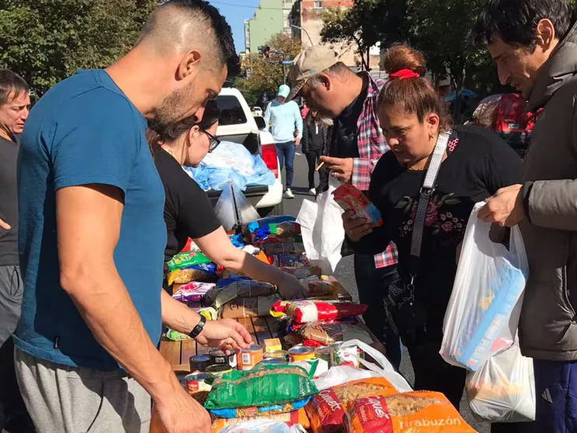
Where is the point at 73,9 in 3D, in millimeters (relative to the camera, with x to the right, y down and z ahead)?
(-5965, -5727, 17040)

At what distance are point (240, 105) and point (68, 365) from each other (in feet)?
23.7

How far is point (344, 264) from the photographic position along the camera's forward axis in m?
6.94

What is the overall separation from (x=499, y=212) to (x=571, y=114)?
1.13 feet

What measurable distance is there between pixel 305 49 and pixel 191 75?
9.35 feet

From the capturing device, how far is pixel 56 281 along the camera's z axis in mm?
1535

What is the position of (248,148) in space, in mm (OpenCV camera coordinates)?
(-521, -884, 8022)

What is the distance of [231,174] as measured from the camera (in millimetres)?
6287

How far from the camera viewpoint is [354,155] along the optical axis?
4.01 meters

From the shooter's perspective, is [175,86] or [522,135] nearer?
[175,86]

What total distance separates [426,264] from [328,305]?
48cm

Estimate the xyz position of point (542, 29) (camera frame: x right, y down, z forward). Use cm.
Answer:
(78, -58, 190)

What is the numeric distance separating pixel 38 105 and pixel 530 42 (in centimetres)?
147

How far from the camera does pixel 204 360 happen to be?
2415 mm

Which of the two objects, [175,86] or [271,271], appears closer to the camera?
[175,86]

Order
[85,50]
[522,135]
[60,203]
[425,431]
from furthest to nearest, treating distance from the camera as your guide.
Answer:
[85,50], [522,135], [425,431], [60,203]

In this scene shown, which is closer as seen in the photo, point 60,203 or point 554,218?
point 60,203

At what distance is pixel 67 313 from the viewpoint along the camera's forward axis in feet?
5.09

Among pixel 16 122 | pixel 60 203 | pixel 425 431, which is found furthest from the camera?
pixel 16 122

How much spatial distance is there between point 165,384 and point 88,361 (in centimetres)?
22

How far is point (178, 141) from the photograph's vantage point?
9.62 ft

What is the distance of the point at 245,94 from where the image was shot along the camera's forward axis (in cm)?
6967

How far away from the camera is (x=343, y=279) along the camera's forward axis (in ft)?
20.8
